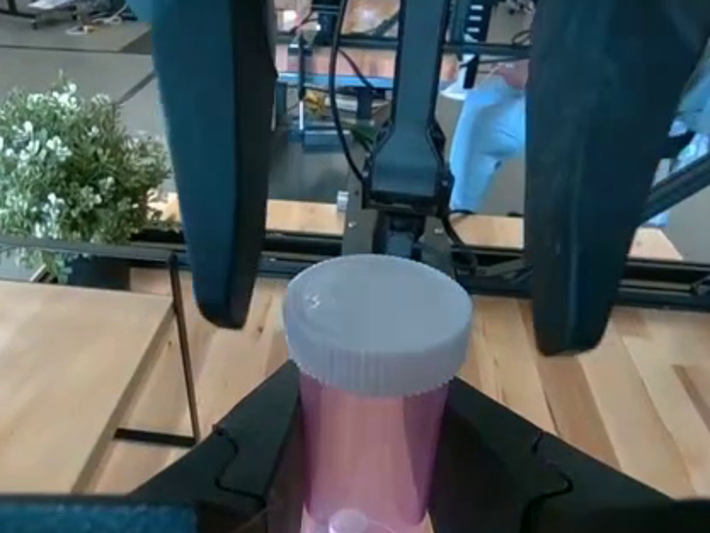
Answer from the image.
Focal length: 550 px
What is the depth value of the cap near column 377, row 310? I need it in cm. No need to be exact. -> ~8cm
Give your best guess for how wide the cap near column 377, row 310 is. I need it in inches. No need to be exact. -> ~1in
